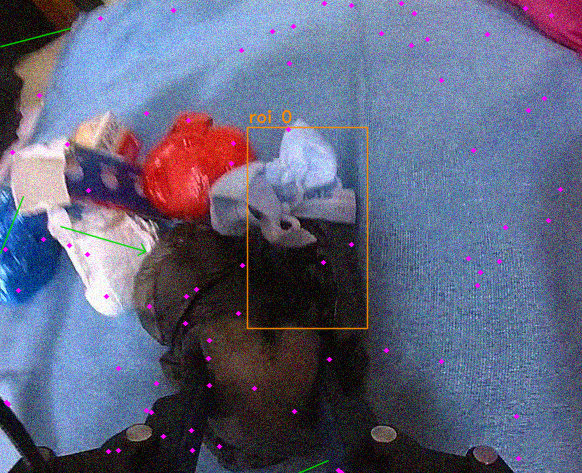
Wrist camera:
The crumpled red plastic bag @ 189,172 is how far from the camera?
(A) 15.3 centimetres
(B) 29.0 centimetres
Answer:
(A)
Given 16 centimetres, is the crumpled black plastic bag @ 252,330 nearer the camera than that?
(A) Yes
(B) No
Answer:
(A)
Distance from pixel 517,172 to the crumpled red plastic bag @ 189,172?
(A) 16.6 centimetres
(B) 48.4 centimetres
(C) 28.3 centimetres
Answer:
(A)
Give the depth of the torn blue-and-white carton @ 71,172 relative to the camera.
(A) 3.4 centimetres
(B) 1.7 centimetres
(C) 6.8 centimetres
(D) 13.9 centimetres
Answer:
(D)
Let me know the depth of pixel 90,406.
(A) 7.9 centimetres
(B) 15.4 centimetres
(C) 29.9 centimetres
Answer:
(B)
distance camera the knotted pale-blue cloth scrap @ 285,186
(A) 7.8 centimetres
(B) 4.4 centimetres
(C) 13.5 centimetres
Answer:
(C)
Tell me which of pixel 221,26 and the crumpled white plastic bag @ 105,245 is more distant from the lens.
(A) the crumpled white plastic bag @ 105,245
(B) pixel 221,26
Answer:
(B)
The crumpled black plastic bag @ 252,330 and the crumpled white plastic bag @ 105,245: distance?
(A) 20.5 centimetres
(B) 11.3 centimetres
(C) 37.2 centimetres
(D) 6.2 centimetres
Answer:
(B)
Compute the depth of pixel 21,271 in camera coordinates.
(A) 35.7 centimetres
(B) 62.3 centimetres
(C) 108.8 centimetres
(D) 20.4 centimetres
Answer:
(D)
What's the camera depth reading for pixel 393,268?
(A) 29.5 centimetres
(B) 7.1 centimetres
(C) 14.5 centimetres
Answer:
(C)
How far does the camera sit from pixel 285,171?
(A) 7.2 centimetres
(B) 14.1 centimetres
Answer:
(B)
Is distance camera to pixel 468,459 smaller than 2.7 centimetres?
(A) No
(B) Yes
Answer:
(A)
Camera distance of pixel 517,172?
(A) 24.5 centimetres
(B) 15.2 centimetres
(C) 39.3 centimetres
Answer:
(B)
